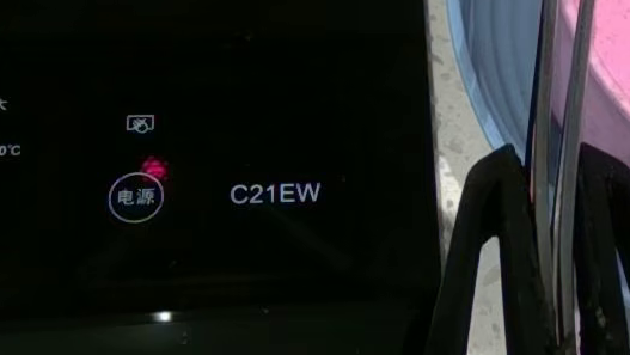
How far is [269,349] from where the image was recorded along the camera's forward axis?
0.604ft

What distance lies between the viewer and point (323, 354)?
18.3 centimetres

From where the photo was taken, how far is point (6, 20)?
219 mm

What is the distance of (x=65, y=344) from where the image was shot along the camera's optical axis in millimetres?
189

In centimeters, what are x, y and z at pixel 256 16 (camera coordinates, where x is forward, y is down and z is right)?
(21.6, -4.3, -1.4)

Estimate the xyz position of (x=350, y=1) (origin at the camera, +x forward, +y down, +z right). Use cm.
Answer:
(21.6, -4.8, 1.1)

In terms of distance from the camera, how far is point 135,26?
0.711ft

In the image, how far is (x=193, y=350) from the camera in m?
0.186

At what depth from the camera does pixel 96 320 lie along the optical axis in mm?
190

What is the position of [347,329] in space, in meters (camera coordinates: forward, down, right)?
(0.183, 0.036, 0.008)

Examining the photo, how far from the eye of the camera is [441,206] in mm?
196

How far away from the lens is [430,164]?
0.645 feet
